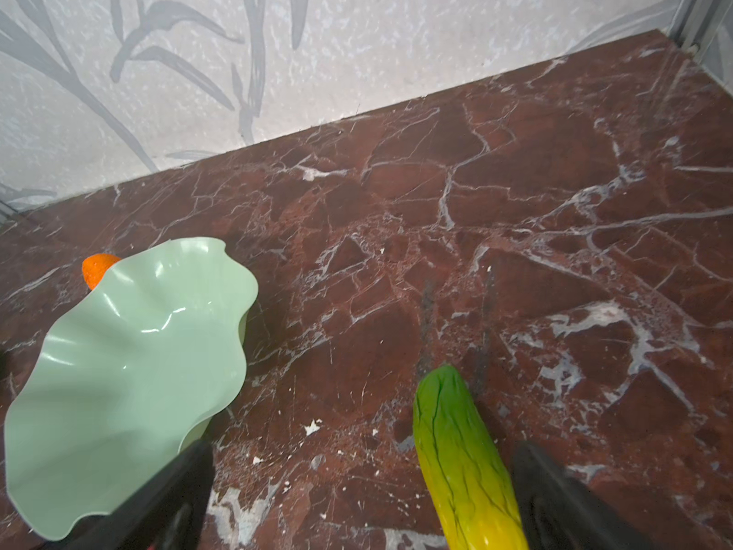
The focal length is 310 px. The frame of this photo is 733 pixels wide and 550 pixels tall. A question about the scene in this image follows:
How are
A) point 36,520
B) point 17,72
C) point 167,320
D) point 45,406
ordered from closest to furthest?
1. point 36,520
2. point 45,406
3. point 167,320
4. point 17,72

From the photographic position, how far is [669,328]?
22.1 cm

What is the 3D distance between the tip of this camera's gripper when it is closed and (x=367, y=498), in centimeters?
15.3

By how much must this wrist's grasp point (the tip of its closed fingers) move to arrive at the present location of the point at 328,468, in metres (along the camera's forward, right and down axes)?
(0.136, -0.025, 0.084)

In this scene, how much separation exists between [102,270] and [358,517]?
14.88 inches

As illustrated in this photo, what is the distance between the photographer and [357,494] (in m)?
0.22

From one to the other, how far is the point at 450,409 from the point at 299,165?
0.35 meters

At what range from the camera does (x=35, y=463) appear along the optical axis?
0.23 meters

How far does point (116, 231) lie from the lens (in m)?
0.47

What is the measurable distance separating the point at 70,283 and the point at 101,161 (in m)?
0.25

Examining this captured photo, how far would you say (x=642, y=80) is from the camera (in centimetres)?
34.2

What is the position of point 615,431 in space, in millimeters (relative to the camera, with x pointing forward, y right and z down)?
(199, 157, 93)

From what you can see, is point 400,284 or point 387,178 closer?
point 400,284

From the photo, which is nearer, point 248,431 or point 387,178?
point 248,431

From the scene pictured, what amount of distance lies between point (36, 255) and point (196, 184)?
300mm

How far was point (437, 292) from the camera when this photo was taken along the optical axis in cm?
27.9

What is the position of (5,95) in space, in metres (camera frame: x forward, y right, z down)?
(0.465, -0.558, -0.260)

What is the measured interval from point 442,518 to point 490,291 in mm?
161

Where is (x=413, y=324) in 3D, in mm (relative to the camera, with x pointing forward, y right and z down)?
(270, 40, 40)

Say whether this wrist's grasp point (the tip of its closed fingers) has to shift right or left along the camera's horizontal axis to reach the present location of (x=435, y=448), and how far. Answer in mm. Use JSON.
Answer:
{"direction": "right", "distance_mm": 44}

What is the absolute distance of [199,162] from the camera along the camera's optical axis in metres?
0.51

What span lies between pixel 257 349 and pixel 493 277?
8.95 inches

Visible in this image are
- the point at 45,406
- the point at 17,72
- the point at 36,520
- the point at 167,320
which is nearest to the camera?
the point at 36,520

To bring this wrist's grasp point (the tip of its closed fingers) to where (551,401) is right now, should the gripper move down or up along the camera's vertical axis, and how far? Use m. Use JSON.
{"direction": "down", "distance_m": 0.031}

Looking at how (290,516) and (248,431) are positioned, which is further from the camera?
(248,431)

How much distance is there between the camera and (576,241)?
270 mm

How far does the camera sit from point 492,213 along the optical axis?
306 millimetres
